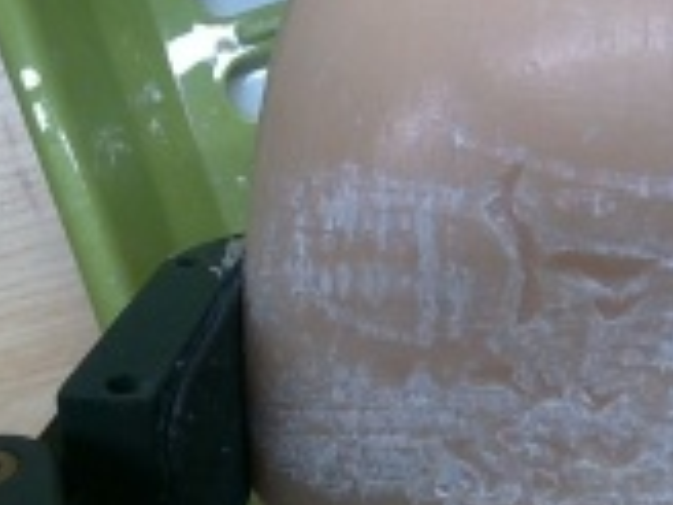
ok so the green soap dish at pixel <108, 59> and the spot at <404, 63>, which one is further away from the camera in this shot Answer: the green soap dish at pixel <108, 59>
Tell me how far into the scene the spot at <199, 39> sits, measured from the camera. In cm, please. No need to be exact. Say it as you would aloud. Answer: fifteen centimetres
Which one is more in the foreground, the spot at <223, 309> or the spot at <104, 190>? Answer: the spot at <223, 309>
what is distance of the spot at <305, 478> to the camera
In cm, please. No need to be exact. Say it as you would aloud. Answer: eight centimetres
How much distance separates the camera from the spot at <59, 322> in cm? No need to be exact. Say it as you would aloud. Answer: seventeen centimetres
